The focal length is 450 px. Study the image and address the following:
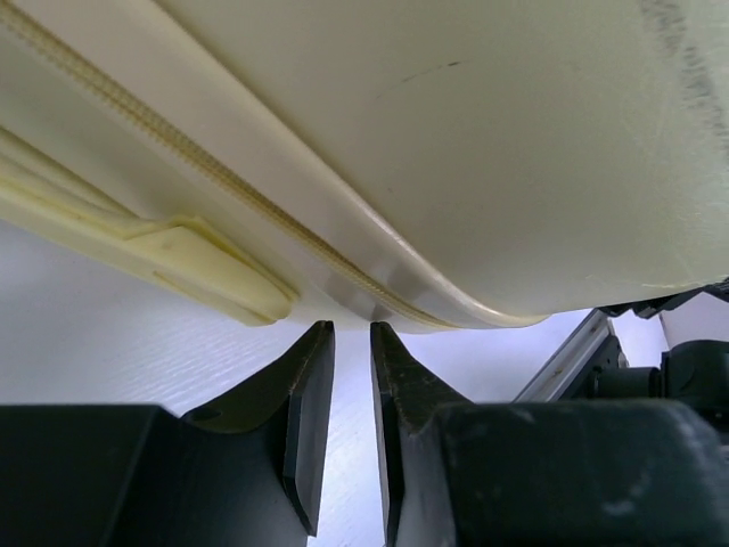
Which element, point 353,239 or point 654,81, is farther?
point 353,239

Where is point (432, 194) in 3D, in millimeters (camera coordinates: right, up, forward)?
(15, 20, 104)

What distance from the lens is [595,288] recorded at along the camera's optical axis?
126 millimetres

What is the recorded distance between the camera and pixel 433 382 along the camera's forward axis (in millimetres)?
90

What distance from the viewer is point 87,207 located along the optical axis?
0.13 metres

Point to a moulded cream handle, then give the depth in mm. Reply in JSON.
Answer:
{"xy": [171, 250], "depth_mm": 133}

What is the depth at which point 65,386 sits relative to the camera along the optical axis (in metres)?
0.17

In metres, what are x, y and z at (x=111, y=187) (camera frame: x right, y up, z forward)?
(-0.076, 0.027, 0.130)

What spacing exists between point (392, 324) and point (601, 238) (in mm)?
70

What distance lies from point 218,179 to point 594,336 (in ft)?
1.65

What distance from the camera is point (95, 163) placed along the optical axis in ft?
0.40

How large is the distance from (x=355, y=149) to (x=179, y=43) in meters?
0.04

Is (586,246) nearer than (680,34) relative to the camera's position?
No

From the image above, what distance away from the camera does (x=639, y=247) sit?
4.29 inches

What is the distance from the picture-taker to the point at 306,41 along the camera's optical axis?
80 mm

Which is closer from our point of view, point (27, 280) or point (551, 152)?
point (551, 152)

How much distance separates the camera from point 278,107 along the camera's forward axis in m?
0.09

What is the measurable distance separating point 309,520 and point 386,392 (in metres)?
0.03
